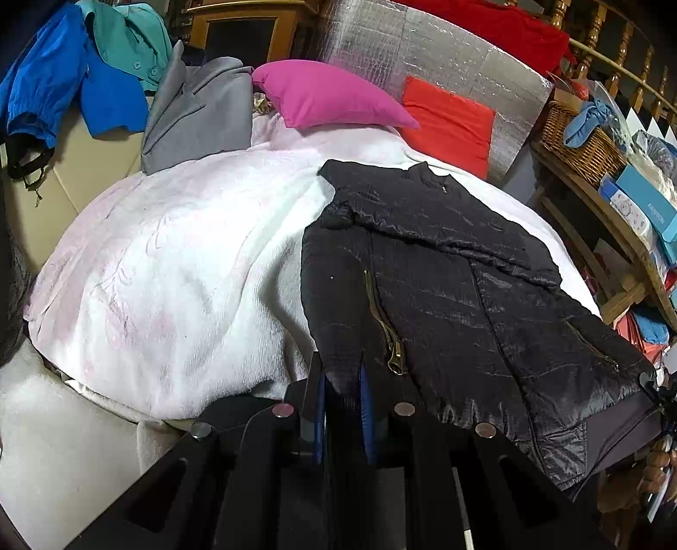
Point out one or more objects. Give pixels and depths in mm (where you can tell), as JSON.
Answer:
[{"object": "white-pink blanket", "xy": [174, 262], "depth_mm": 276}, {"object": "red pillow", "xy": [451, 123], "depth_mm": 847}, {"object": "pink pillow", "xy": [325, 95], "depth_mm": 489}, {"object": "silver foil panel", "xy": [408, 49]}, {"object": "black quilted jacket", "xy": [460, 270], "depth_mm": 339}, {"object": "wicker basket", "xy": [593, 160]}]

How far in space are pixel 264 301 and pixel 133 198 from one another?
0.330 m

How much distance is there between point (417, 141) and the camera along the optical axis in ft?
2.747

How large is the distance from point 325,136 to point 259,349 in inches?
22.33

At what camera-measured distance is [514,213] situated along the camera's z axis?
27.36 inches

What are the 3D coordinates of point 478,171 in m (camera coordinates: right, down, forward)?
(0.535, -0.405, 0.879)

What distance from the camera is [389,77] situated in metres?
0.872

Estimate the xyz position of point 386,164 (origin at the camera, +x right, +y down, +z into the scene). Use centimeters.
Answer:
(12.6, -29.4, 66.2)

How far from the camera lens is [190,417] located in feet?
0.641

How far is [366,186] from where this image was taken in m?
0.395

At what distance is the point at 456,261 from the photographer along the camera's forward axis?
0.353 meters

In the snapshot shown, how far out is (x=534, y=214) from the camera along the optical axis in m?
0.789

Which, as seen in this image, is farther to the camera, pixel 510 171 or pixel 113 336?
pixel 510 171

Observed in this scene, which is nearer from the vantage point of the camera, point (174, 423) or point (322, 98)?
point (174, 423)

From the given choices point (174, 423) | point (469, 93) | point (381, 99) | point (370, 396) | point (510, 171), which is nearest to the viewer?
point (370, 396)

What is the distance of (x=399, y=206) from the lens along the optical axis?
0.381 meters

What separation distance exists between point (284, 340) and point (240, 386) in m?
0.059

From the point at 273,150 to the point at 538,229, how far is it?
0.812m
